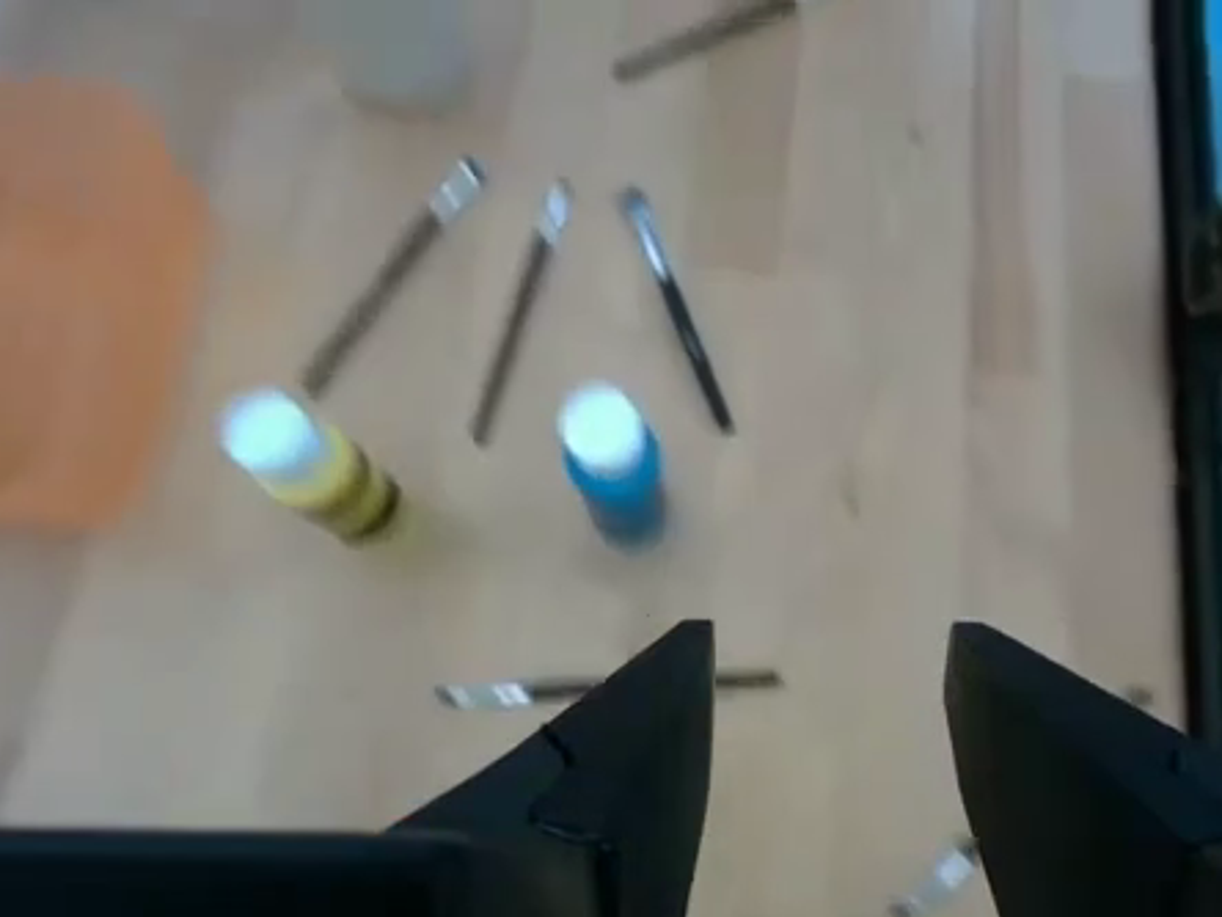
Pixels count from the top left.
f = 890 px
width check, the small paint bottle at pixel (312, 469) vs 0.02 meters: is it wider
Yes
